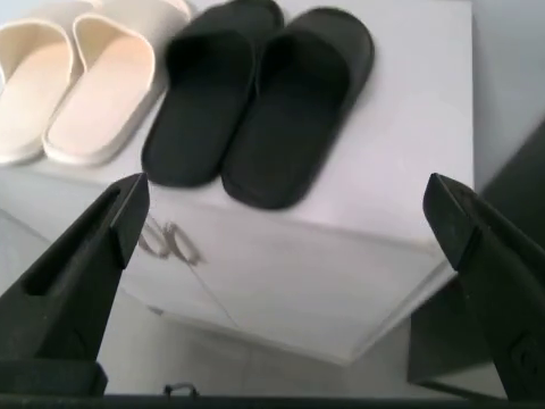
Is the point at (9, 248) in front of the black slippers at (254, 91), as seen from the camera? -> No.
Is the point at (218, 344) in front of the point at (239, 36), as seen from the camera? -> No.
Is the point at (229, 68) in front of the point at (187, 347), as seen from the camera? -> Yes.
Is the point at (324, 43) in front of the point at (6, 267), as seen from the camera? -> Yes.
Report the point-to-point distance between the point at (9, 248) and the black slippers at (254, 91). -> Around 125.8 centimetres.
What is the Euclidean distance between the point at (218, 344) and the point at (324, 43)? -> Around 94.7 centimetres.
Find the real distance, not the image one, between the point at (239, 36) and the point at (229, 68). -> Around 3.2 centimetres.
